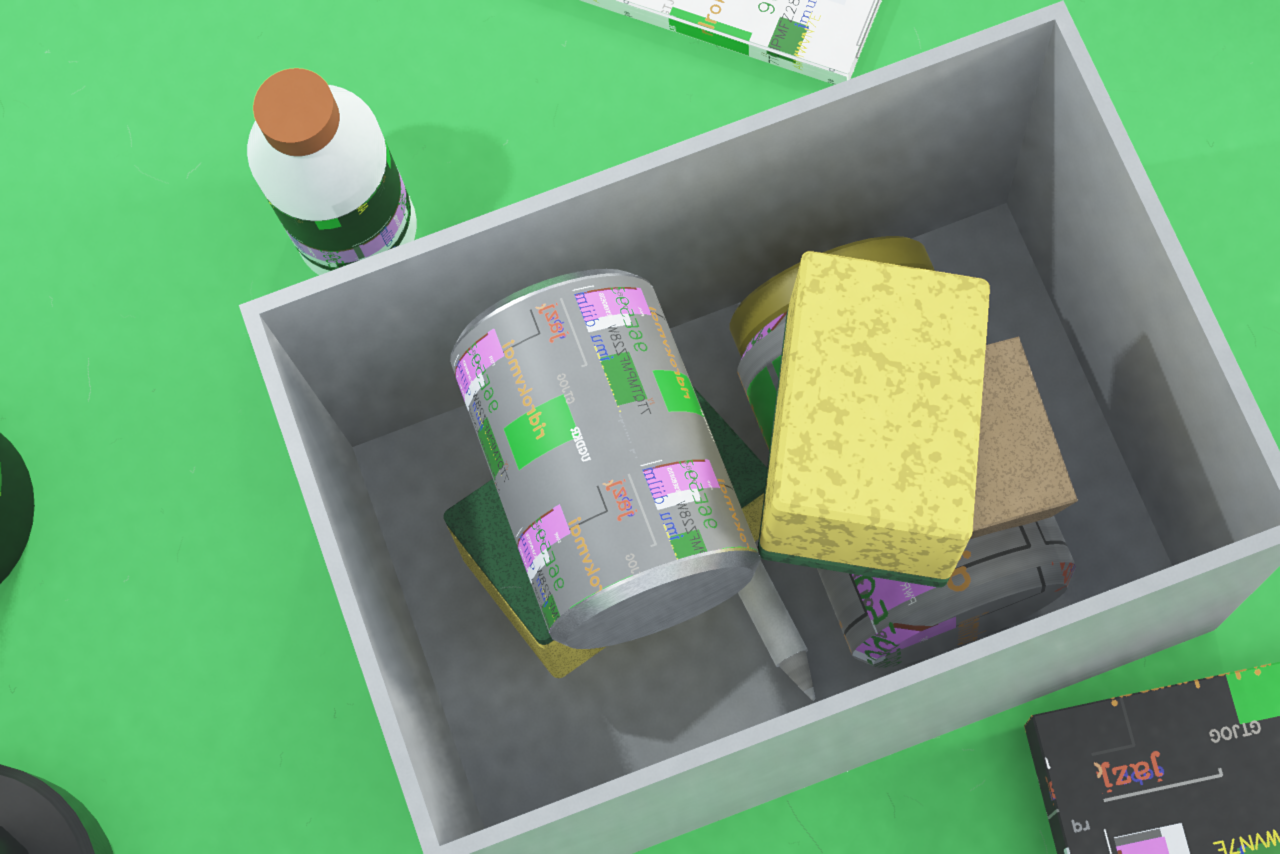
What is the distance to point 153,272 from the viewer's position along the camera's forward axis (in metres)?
0.923

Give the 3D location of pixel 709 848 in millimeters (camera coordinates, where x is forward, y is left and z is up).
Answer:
(842, -27, -163)

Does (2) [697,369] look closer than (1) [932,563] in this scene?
No

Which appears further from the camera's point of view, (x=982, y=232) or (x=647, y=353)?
(x=982, y=232)

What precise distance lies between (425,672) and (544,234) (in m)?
0.190

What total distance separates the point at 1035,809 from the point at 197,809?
32.8 cm

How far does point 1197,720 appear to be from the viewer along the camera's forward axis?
81.5 centimetres

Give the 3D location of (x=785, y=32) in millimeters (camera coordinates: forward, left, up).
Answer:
(922, -62, 167)

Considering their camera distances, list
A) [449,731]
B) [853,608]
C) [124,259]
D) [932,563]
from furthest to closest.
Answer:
1. [124,259]
2. [449,731]
3. [853,608]
4. [932,563]

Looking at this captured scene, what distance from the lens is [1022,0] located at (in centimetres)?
93.3

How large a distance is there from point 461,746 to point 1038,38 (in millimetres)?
349

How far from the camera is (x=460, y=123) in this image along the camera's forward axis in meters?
0.934

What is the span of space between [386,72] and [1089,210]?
1.056ft

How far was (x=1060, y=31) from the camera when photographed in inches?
29.28

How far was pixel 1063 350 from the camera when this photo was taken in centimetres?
88.6

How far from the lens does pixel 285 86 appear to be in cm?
80.7

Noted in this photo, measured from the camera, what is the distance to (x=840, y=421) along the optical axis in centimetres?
70.4
